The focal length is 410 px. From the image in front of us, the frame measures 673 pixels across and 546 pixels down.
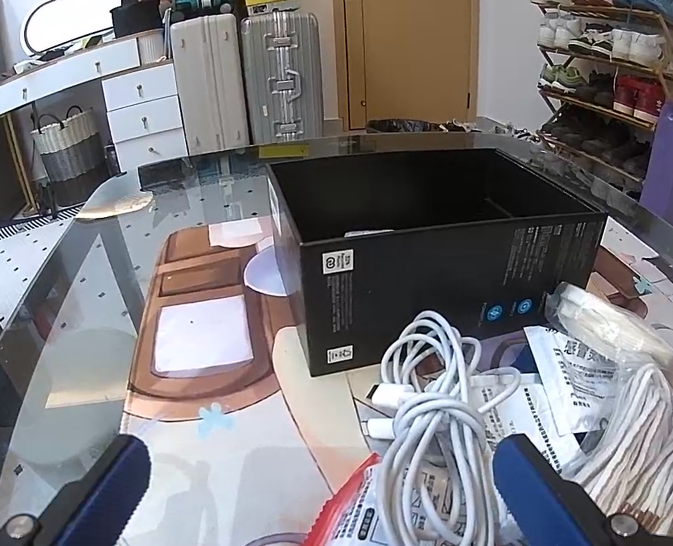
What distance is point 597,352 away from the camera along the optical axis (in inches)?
6.77

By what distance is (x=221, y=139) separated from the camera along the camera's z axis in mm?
1813

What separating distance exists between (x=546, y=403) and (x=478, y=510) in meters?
0.072

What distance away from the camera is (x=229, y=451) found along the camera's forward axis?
0.162 metres

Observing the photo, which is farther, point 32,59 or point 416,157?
point 32,59

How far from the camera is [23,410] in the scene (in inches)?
7.08

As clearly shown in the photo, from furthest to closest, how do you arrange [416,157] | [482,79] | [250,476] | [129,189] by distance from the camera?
[482,79] → [129,189] → [416,157] → [250,476]

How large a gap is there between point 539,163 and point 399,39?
6.802 ft

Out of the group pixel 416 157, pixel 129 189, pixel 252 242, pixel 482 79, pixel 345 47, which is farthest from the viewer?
pixel 482 79

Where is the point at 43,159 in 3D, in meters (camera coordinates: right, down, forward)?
(-1.440, -0.614, 1.615)

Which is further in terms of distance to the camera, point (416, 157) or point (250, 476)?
point (416, 157)

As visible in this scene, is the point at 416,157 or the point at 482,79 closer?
the point at 416,157

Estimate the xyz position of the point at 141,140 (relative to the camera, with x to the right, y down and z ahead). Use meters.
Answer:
(-0.901, -0.646, 1.706)

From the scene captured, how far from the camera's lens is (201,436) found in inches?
6.60

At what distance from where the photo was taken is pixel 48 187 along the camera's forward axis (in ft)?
5.617

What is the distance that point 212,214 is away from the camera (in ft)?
1.245

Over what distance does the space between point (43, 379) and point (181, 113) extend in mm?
1767

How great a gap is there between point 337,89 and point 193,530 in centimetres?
246.4

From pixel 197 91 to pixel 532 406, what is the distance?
73.68 inches

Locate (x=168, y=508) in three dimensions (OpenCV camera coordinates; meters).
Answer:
(-0.068, 0.094, 0.135)

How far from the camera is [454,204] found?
304 mm

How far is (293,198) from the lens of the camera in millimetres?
267

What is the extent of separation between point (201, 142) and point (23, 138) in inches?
42.27
